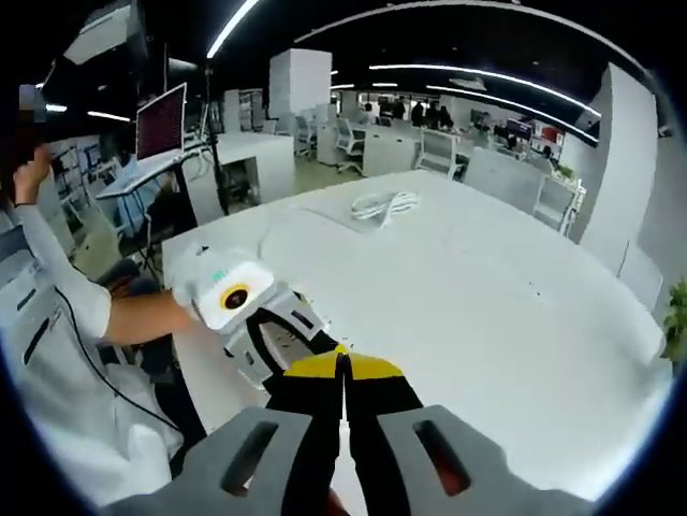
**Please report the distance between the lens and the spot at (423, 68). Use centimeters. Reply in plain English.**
In this image, the depth of the spot at (423, 68) is roughly 346.9 cm.

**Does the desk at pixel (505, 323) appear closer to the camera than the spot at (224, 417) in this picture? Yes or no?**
No

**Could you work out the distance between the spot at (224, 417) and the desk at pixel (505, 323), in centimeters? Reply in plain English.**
The actual distance between the spot at (224, 417) and the desk at pixel (505, 323) is close to 44.7 cm.

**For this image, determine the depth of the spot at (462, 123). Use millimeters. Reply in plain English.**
Along the camera's viewing axis, the spot at (462, 123) is 3726 mm out.

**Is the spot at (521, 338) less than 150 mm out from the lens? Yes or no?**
No

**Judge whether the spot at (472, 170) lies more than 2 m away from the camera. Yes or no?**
No

